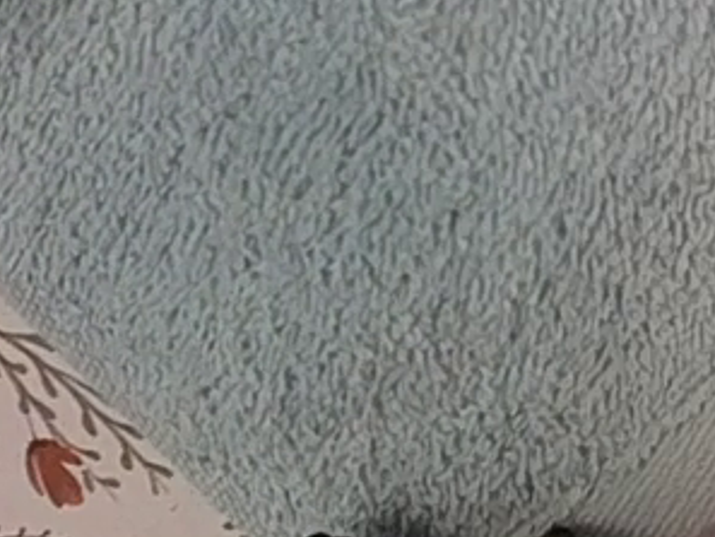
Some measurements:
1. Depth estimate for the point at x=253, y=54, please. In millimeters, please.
roughly 91 millimeters
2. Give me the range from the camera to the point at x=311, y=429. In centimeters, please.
roughly 10.2 centimeters
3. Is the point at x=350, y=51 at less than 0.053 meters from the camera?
no
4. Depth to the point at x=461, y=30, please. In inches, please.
roughly 3.3 inches
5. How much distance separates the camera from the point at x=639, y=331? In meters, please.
roughly 0.086 meters
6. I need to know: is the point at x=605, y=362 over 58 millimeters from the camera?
yes
